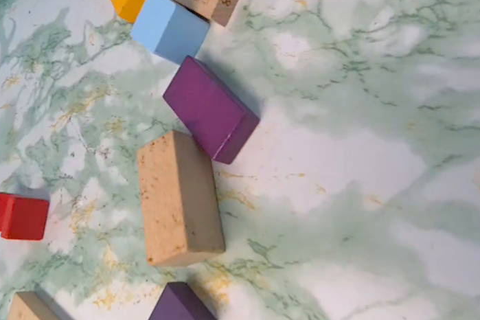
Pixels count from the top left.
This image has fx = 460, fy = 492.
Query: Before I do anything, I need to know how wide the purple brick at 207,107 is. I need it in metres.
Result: about 0.030 m
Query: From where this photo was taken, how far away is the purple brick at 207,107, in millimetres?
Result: about 244 mm
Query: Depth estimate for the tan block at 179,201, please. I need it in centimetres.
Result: about 22.1 cm
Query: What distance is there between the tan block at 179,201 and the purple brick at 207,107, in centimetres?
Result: about 5.0 cm
